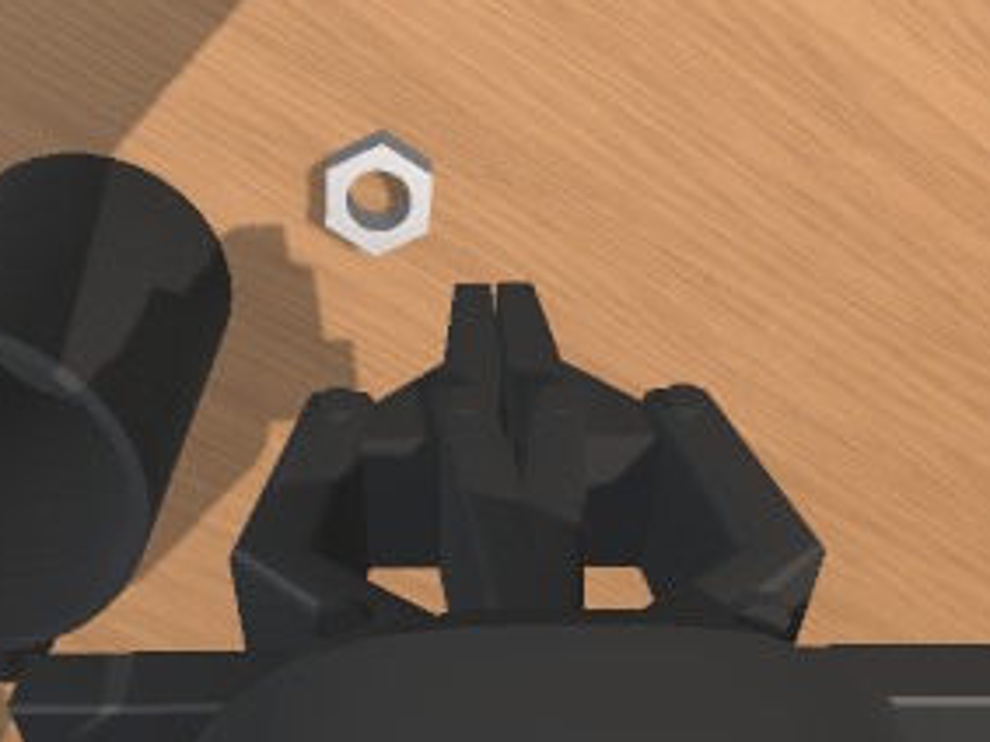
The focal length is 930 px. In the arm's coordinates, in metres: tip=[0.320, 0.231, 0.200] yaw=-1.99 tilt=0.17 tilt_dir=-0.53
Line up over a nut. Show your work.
Nut: pixel (372, 222)
Going straight down, the gripper lands at: (454, 143)
Gap right in the picture ≈ -0.021 m
Gap up in the picture ≈ -0.018 m
Picture right, in the arm's axes = (cos(yaw), sin(yaw)) = (cos(-1.99), sin(-1.99)) = (-0.407, -0.913)
Picture up, in the arm's axes = (-sin(yaw), cos(yaw)) = (0.913, -0.407)
Move = gap right × picture right + gap up × picture up = -0.021 × (-0.407, -0.913) + (-0.018) × (0.913, -0.407) = (-0.008, 0.026) m
Goal = tip + move = (0.320, 0.231) + (-0.008, 0.026) = (0.312, 0.257) m
Length of the move = √((-0.008)² + 0.026²) = 0.027 m
Lined up before moving (within 0.02 m)? 0.027 ≥ 0.02, so no
